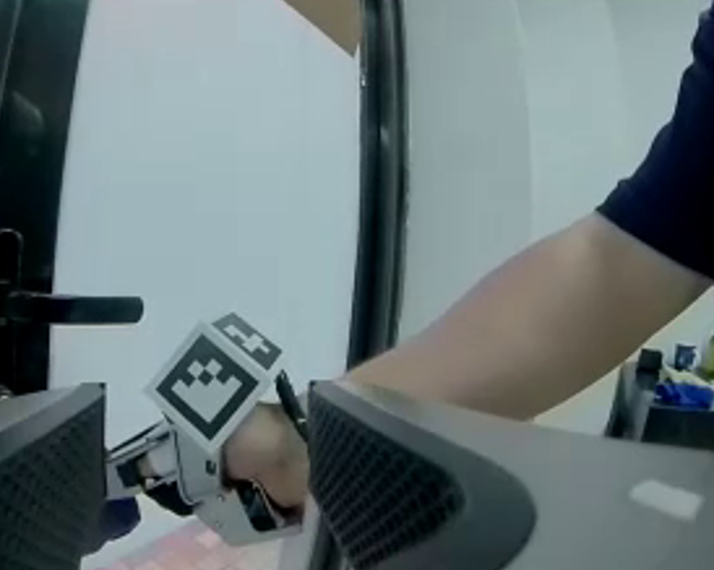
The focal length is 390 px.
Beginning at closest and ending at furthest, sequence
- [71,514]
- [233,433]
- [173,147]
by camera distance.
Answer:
1. [71,514]
2. [233,433]
3. [173,147]

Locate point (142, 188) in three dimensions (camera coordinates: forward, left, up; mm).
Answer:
(361, 222, 99)

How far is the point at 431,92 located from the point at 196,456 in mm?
968

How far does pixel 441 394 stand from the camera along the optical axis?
11.20 inches

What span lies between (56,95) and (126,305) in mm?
202

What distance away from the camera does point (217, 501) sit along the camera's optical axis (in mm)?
266

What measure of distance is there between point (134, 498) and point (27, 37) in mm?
410

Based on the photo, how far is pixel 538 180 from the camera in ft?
3.134

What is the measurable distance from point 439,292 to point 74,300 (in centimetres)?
84.1

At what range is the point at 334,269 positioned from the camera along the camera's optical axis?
2.682 ft

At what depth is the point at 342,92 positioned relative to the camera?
77.1cm

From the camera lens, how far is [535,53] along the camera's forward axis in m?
1.372

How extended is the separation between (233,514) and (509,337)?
0.751 ft

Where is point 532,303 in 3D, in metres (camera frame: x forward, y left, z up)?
(0.293, -0.124, -0.015)

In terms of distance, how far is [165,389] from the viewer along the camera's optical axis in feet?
0.816

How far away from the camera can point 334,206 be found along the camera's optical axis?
0.788 m

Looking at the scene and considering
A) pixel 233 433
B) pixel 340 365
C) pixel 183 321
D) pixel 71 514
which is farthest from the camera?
pixel 340 365

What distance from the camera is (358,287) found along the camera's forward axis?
94.2 centimetres

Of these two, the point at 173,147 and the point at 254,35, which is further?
the point at 254,35

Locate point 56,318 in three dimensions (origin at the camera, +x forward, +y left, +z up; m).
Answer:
(0.243, 0.223, -0.036)

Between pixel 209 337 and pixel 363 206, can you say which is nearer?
pixel 209 337

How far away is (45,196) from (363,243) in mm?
736

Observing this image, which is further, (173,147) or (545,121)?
(545,121)
